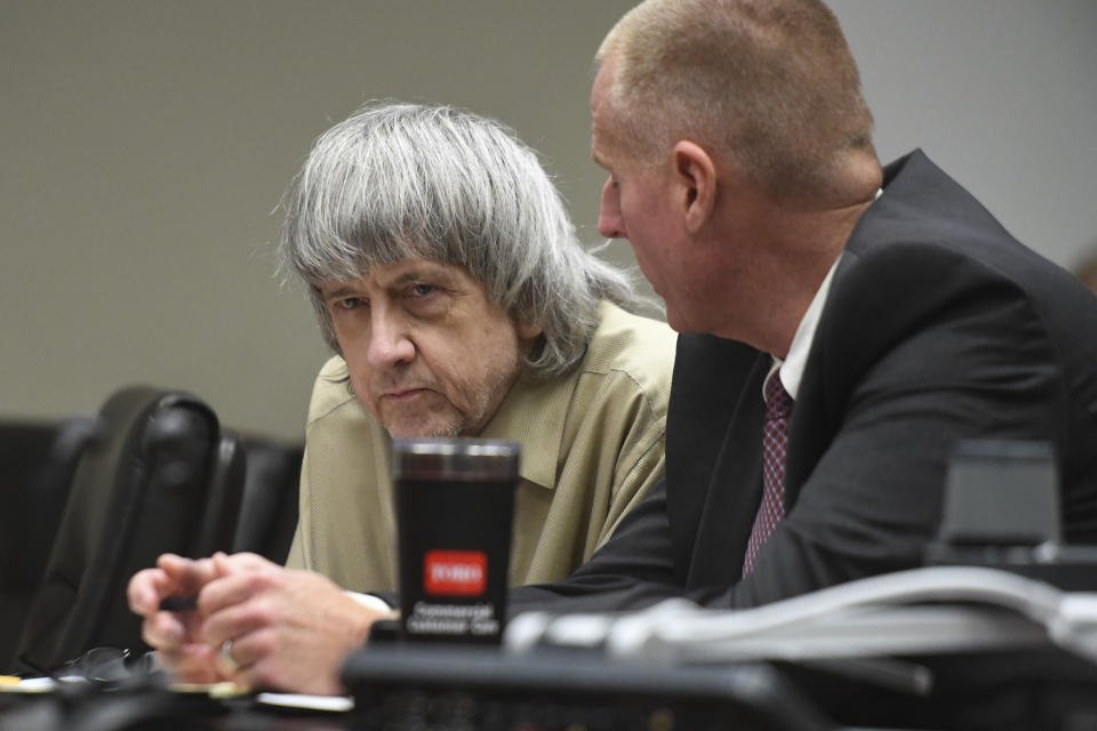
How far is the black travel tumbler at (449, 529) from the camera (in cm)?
501.6
